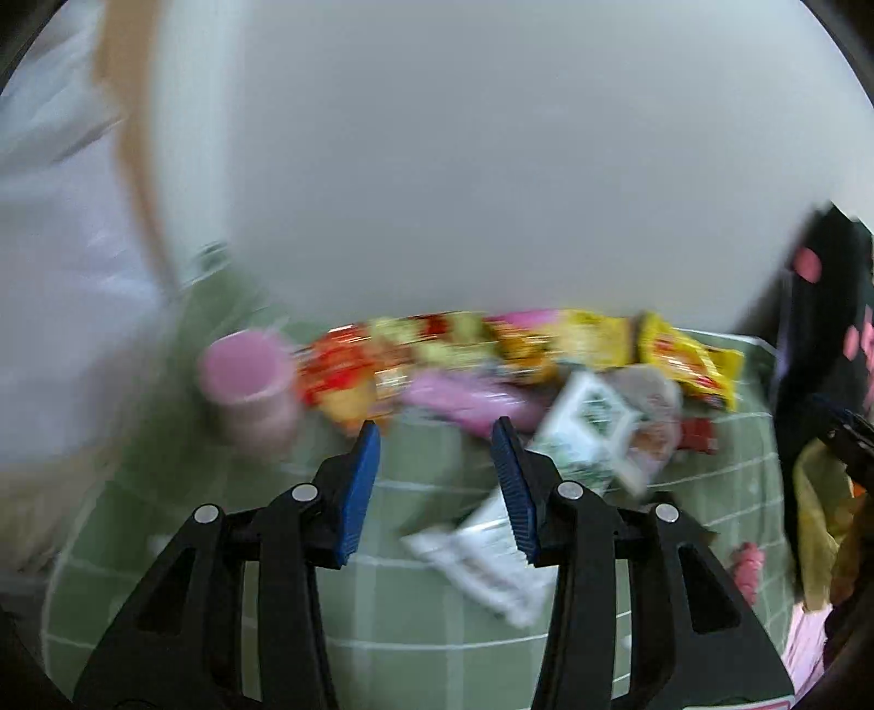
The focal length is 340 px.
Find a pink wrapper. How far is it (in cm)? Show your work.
Location: (468, 401)
Edge pixels: (464, 429), (483, 376)
Size in the image = √((483 − 464)² + (429 − 376)²) = 56 px
Actual size ≈ 4.1 cm
Depth = focal length × actual size / size in the image = 340 × 4.1 / 56 = 24.9 cm
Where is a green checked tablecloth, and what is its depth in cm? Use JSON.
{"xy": [415, 611], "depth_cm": 14.5}
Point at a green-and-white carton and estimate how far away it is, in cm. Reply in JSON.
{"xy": [589, 431], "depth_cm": 20.2}
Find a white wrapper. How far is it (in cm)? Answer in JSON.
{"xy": [486, 562], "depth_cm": 15.7}
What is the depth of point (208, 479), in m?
0.165
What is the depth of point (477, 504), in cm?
20.2
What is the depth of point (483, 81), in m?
0.151
